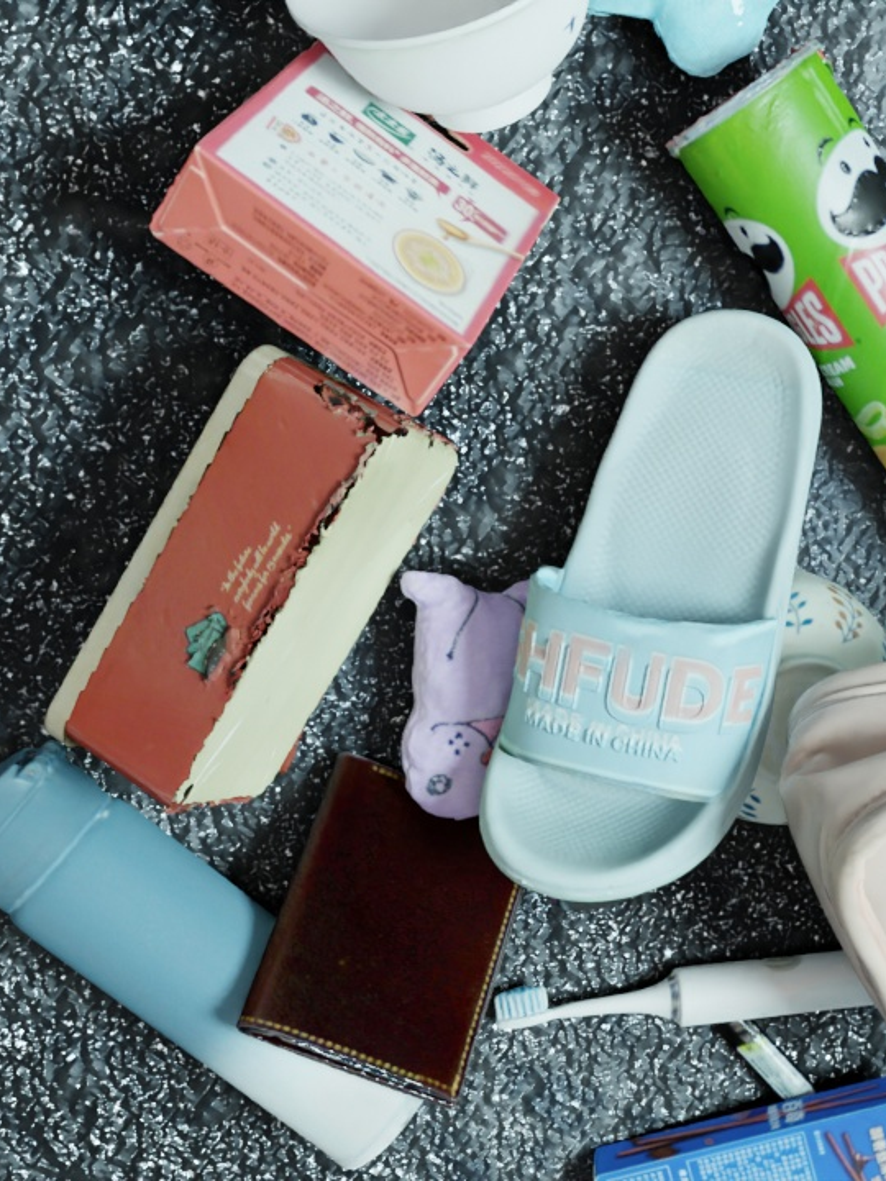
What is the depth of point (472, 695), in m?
0.61
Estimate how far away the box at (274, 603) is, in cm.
57.7
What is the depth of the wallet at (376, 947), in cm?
61.9
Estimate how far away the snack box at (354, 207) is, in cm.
56.9
